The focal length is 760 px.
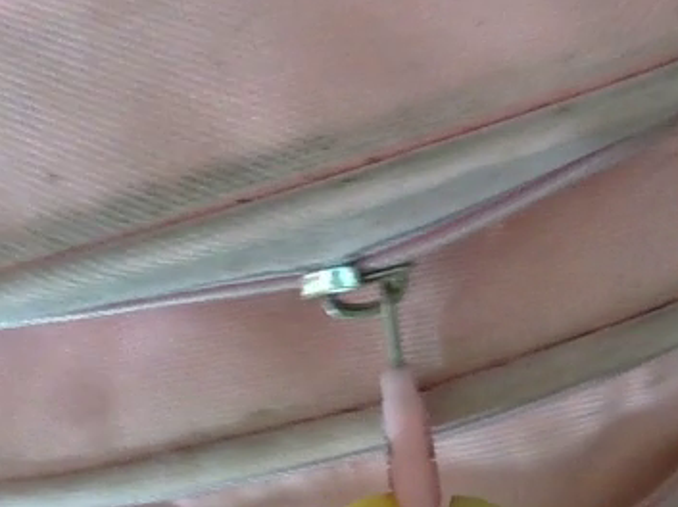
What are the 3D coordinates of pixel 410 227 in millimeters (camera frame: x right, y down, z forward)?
(9, -3, 92)

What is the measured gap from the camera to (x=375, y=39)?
0.302 feet

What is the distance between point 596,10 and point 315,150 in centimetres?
3.7

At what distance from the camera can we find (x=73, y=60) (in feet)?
0.32

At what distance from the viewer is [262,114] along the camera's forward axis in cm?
9.3

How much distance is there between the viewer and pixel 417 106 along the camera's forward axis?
9.0 centimetres

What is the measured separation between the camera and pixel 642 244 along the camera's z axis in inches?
4.00

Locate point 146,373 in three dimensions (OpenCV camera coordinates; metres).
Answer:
(-0.028, 0.018, 0.114)

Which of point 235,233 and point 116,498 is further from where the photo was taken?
point 116,498

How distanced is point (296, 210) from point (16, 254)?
3.7 centimetres

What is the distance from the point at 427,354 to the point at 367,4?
0.154 feet

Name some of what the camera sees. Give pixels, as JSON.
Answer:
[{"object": "metal slider", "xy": [335, 283]}]

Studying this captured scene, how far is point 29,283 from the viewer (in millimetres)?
99

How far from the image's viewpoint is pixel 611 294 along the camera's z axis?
0.10m

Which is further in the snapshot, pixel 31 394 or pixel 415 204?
pixel 31 394

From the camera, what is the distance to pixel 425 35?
0.297ft

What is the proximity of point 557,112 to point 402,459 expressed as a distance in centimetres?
4.4

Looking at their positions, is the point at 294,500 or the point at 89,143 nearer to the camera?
the point at 89,143
